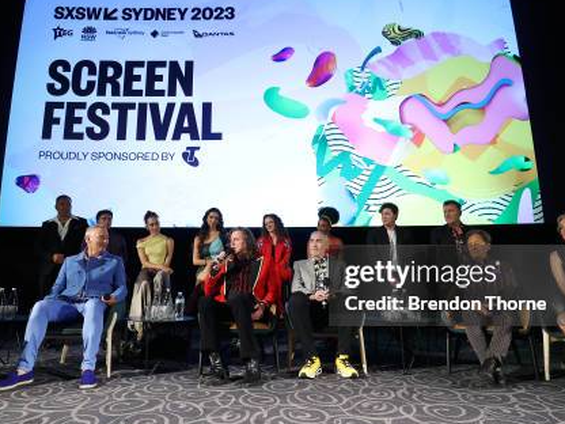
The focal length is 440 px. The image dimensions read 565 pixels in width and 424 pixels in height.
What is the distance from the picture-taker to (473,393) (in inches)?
117

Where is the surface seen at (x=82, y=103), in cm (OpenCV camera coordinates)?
(-233, -126, 488)

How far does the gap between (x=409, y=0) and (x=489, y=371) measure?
4.11 metres

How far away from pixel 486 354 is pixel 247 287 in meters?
1.79

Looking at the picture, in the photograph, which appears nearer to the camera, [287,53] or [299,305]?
[299,305]

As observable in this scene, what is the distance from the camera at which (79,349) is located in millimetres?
4303

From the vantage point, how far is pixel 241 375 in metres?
3.33

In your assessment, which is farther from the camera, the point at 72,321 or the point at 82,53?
the point at 82,53

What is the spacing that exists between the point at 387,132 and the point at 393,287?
73.5 inches

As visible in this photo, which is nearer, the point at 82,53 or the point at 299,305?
the point at 299,305

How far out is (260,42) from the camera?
5.13 m

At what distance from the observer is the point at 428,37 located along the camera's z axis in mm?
5062

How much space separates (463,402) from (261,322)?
146 cm

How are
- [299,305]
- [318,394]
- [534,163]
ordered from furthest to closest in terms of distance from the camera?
[534,163], [299,305], [318,394]

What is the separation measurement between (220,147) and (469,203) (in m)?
2.78

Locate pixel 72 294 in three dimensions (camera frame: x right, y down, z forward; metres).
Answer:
(-1.60, 0.62, 3.25)

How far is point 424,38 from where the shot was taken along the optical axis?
199 inches

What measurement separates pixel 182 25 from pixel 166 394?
4204 mm

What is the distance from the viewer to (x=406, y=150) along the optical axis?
16.0 ft

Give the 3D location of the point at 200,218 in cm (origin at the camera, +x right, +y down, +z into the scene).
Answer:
(-93, 7, 487)

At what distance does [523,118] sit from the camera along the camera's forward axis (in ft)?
16.1

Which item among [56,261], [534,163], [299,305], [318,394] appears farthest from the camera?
[534,163]

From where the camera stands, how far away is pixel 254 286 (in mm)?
3518
